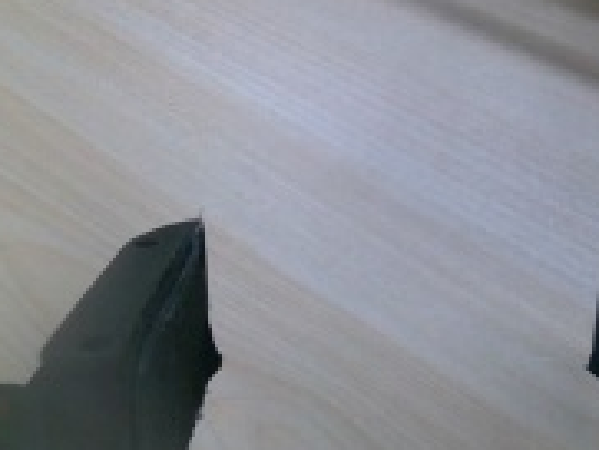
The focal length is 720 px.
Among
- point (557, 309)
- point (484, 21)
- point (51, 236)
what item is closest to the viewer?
point (557, 309)

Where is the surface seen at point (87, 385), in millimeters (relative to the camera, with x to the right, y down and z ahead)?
(-20, 15, 70)

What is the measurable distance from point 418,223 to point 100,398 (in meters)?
0.110

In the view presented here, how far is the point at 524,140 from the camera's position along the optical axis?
164mm

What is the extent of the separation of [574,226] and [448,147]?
0.113 ft

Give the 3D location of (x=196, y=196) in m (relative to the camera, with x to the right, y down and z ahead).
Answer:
(-0.027, -0.007, 0.191)

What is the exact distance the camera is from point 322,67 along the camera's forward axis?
187mm

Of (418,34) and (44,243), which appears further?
(44,243)

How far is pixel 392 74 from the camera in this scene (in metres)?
0.180

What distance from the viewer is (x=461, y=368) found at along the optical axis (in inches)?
6.18

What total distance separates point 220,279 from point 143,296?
0.100 meters

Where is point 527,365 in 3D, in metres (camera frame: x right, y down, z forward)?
(0.049, 0.030, 0.153)

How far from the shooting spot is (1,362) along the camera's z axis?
0.200 meters

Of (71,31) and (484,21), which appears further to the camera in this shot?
(71,31)

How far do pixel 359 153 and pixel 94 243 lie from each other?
0.252 ft

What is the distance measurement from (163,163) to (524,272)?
99 millimetres

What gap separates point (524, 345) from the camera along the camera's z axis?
6.05 inches

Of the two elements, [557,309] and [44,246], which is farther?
[44,246]

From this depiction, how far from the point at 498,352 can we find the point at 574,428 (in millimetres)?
22

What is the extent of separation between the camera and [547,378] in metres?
0.150

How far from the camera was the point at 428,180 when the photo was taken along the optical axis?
170mm

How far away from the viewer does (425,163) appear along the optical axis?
6.75 inches

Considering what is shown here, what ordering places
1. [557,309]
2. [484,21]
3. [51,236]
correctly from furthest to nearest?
[51,236] → [484,21] → [557,309]
